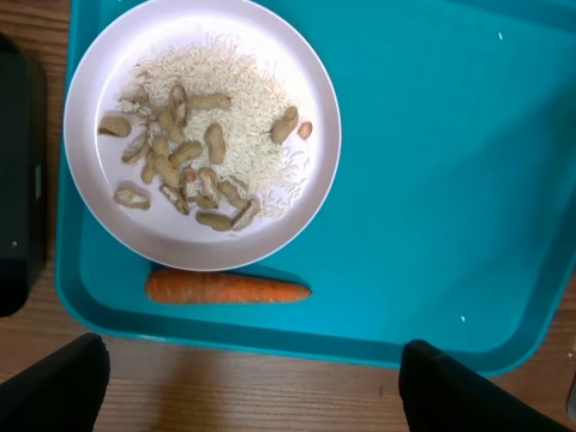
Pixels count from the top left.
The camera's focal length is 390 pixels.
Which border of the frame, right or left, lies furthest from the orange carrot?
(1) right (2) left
(1) right
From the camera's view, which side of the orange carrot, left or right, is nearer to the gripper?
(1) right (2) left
(1) right
